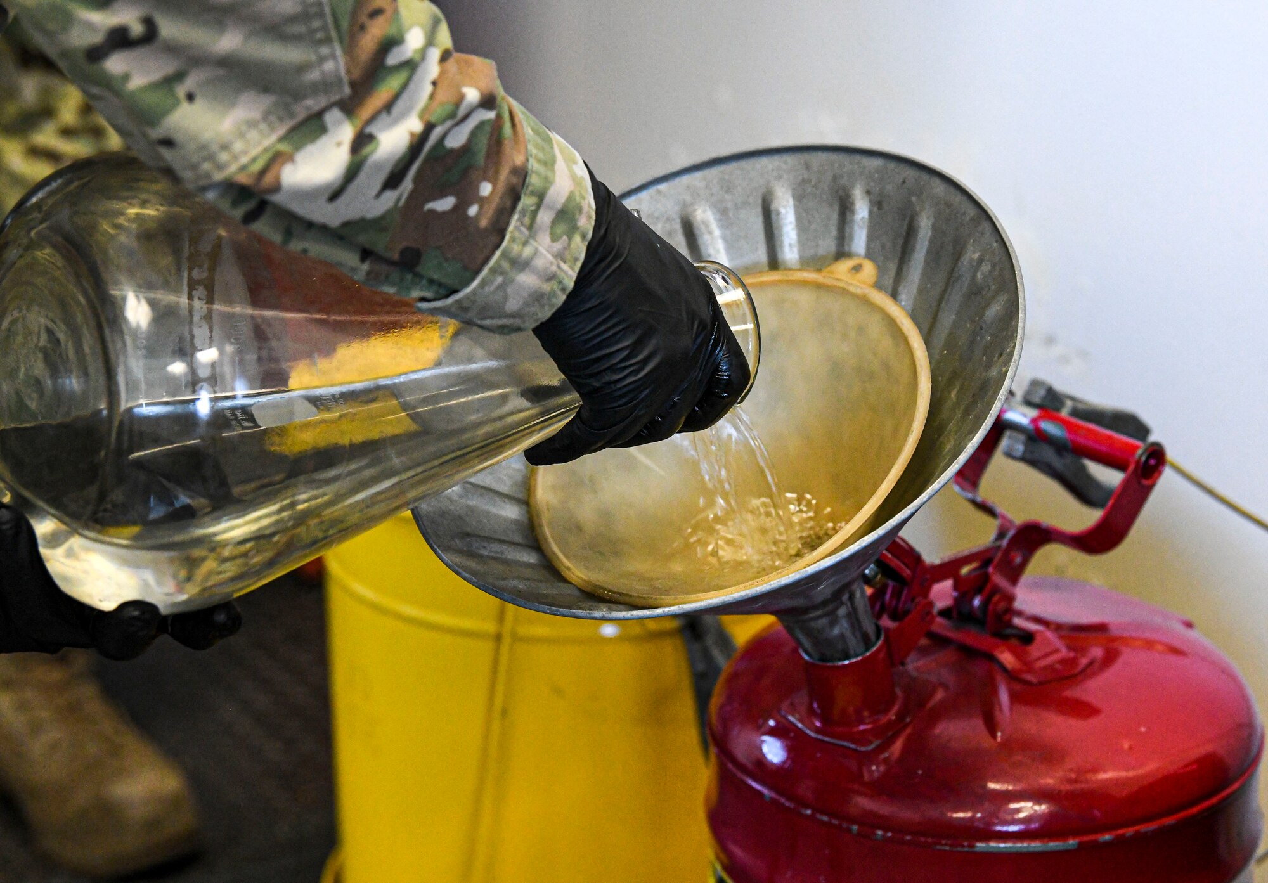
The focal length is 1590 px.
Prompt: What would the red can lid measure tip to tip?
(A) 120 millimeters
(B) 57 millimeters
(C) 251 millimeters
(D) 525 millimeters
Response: C

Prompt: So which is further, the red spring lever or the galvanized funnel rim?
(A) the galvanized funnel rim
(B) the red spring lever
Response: B

